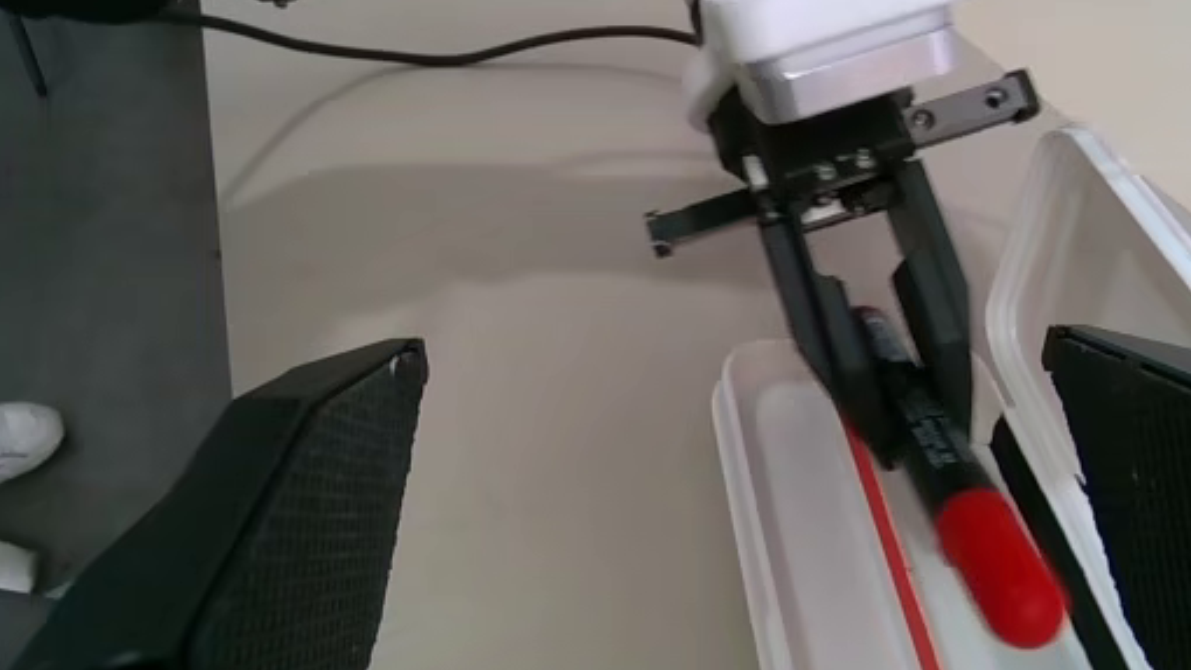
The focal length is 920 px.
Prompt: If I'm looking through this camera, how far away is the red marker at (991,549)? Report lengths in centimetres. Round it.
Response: Around 21 centimetres.

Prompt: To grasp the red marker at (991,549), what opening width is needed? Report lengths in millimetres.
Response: Best guess: 16 millimetres.

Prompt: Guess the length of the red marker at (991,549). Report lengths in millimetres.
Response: I'd guess 79 millimetres.

